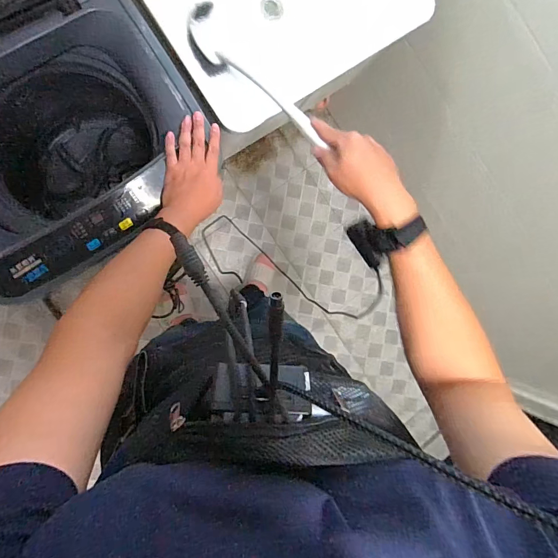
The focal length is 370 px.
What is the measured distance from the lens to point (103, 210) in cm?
61.4

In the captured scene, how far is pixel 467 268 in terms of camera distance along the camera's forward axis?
1.512m

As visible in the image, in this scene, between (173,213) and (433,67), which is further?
(433,67)

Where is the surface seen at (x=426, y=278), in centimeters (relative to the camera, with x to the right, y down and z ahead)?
(17.8, -0.6, 48.8)

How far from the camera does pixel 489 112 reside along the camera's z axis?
3.710ft

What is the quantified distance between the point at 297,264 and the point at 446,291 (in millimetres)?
1201

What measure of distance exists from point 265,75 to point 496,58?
65.5 cm

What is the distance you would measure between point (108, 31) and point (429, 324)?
0.716 m

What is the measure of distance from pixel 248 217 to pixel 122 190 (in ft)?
3.341

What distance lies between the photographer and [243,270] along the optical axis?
1.635m

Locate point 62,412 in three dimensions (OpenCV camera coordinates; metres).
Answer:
(-0.180, 0.108, 0.302)

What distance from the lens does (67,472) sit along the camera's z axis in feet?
0.875

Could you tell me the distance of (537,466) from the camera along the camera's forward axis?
35.0 cm

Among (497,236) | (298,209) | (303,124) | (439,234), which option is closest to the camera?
(303,124)

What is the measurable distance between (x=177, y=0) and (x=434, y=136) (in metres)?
0.987

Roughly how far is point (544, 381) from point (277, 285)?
107.5 cm

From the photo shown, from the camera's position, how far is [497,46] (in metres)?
0.996

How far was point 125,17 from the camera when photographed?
58.1 centimetres

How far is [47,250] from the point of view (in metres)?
0.594

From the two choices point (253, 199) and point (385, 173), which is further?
point (253, 199)

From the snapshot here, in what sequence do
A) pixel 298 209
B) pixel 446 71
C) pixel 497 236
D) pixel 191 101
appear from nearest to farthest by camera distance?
pixel 191 101, pixel 446 71, pixel 497 236, pixel 298 209

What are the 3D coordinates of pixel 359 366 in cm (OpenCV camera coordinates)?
(35.0, 37.7, 180.2)

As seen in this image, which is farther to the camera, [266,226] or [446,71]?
[266,226]
